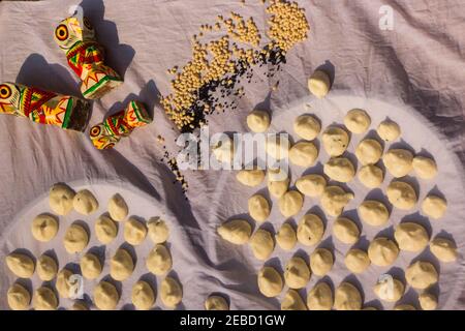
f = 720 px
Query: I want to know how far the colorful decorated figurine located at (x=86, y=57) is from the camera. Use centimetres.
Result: It's roughly 81.3 cm from the lens.
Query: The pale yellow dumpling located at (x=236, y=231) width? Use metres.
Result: The pale yellow dumpling located at (x=236, y=231): about 0.026 m.
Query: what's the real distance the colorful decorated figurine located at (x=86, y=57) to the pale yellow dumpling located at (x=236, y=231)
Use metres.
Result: Straight line: 0.259 m.
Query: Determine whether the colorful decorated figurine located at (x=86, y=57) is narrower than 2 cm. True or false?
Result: false
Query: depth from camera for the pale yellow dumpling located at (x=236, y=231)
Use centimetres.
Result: I'd say 79.1 cm.
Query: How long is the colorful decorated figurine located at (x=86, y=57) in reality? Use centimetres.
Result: 9.6 cm.
